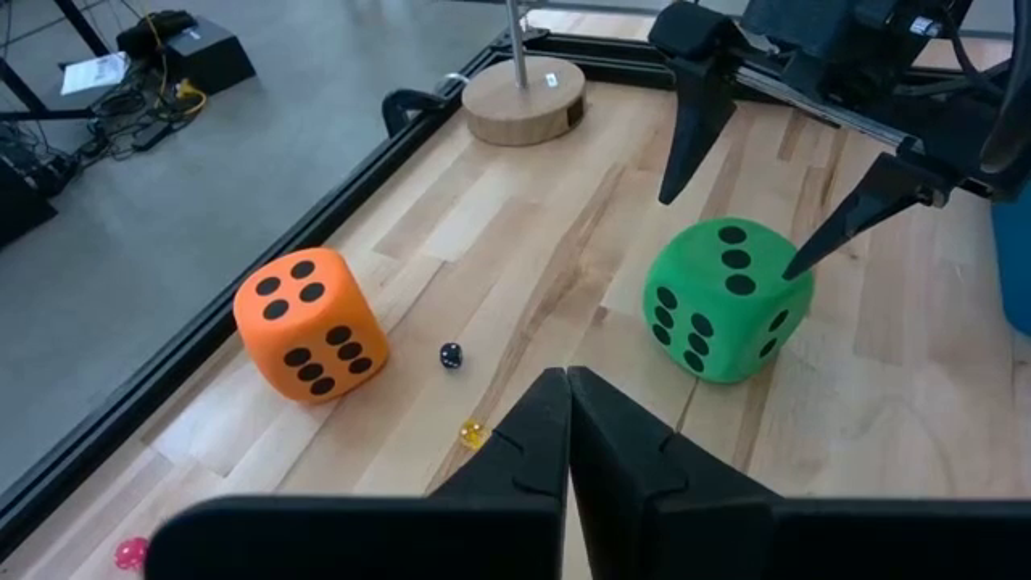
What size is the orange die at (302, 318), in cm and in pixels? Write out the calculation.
True size: about 10.6 cm
Edges: (272, 261), (343, 393)
Apparent size = sqrt((343 - 272)^2 + (393 - 261)^2) = 150 px
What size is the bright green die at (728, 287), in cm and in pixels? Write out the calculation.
True size: about 10.3 cm
Edges: (676, 359), (772, 230)
Apparent size = sqrt((772 - 676)^2 + (359 - 230)^2) = 161 px
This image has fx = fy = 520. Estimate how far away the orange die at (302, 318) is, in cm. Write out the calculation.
Distance = focal length * true size / apparent size = 520 * 10.6 / 150 = 36.7 cm
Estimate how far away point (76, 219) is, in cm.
221.6
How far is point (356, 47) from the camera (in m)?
2.96
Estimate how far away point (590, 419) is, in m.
0.08
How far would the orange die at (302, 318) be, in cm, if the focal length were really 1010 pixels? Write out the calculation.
Distance = focal length * true size / apparent size = 1010 * 10.6 / 150 = 71.4 cm
